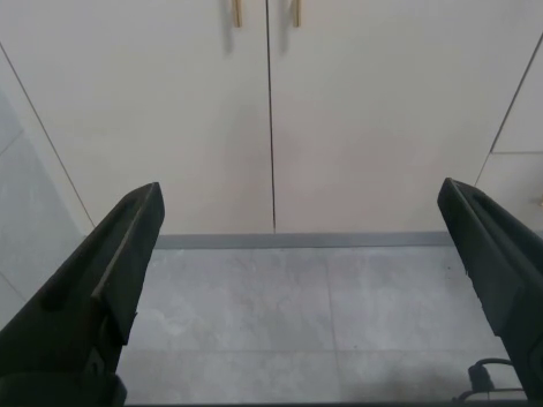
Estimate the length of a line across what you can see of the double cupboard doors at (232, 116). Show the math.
Real size ≈ 81.0 cm
Endpoints: (39, 116), (503, 116)
Size in the image = 503 − 39 = 464 px
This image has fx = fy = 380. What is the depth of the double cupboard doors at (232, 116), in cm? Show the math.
Depth = focal length × real size ÷ size in the image = 380 × 81.0 ÷ 464 = 66.3 cm
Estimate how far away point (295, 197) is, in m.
0.80
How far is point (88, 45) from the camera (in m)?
0.56
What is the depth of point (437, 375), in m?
0.77
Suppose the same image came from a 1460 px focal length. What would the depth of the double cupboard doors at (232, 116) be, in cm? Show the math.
Depth = focal length × real size ÷ size in the image = 1460 × 81.0 ÷ 464 = 254.9 cm
